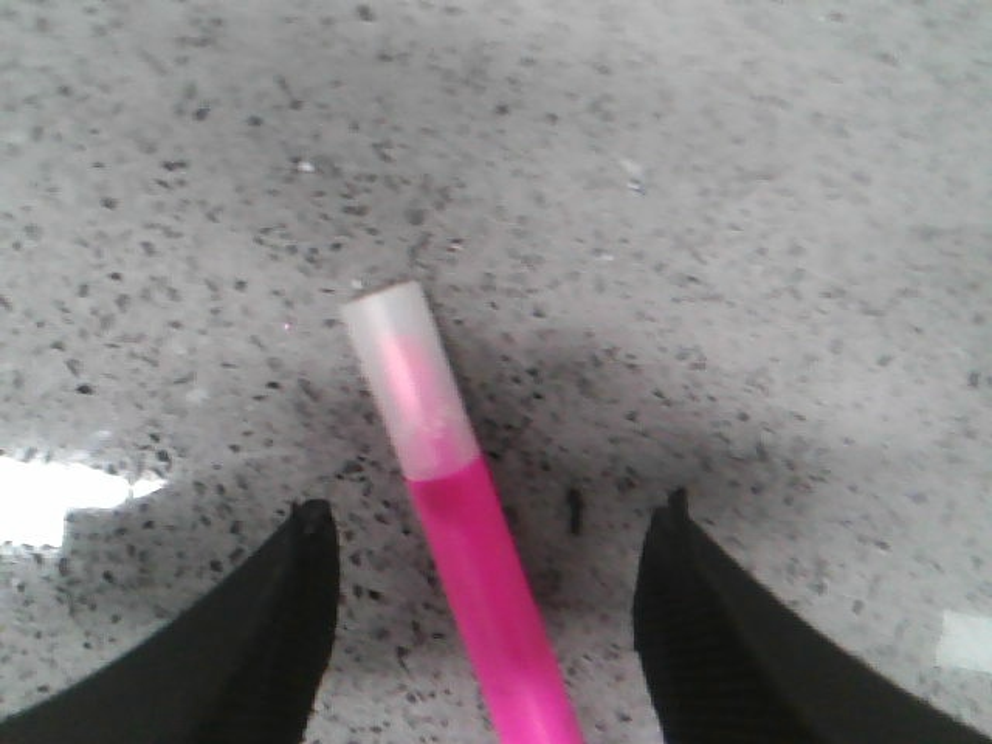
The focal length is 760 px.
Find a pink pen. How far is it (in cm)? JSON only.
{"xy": [391, 324], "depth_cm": 14.1}
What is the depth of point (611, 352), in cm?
16.0
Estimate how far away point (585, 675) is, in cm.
16.0
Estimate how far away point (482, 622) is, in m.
0.142
